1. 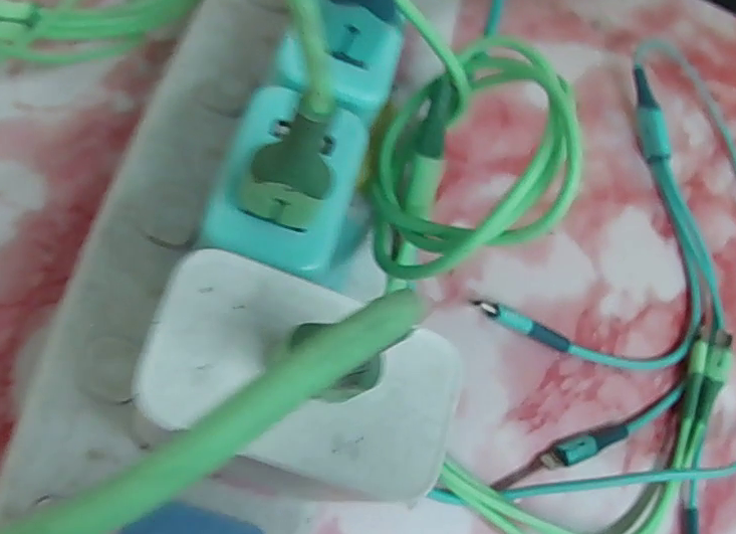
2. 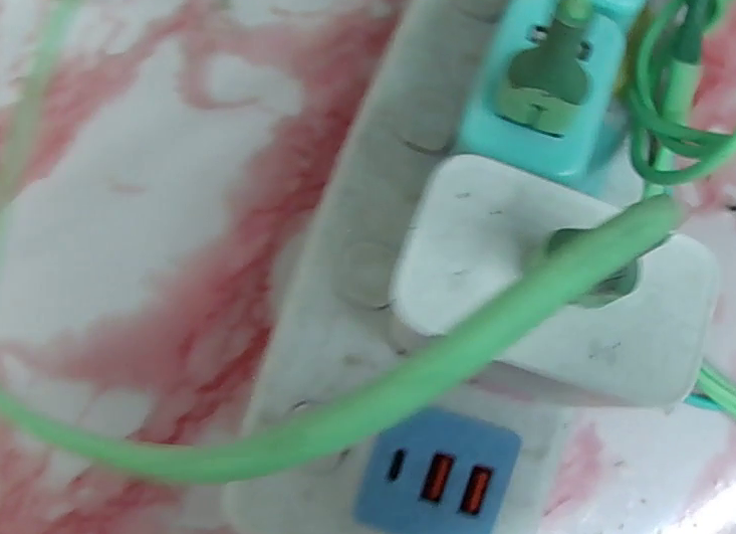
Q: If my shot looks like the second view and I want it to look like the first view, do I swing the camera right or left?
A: right
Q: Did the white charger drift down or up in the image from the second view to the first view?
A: down
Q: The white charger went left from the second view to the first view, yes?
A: yes
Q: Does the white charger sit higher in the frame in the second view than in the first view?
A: yes
